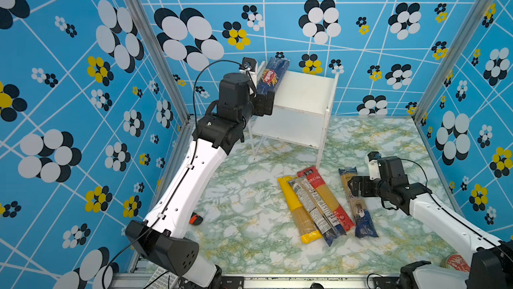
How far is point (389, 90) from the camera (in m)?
1.127
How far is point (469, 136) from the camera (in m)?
0.915
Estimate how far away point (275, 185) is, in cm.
98.6
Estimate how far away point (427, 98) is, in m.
1.136
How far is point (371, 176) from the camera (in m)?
0.783
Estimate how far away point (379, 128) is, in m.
1.181
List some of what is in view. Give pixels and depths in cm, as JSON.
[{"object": "red spaghetti bag", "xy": [310, 174], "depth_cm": 97.8}, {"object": "white two-tier shelf", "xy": [299, 113], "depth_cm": 78.8}]
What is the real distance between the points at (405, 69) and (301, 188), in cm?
69.3
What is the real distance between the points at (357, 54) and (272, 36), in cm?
35.9
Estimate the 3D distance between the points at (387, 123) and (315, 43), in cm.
54.2
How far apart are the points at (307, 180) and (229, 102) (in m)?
0.546
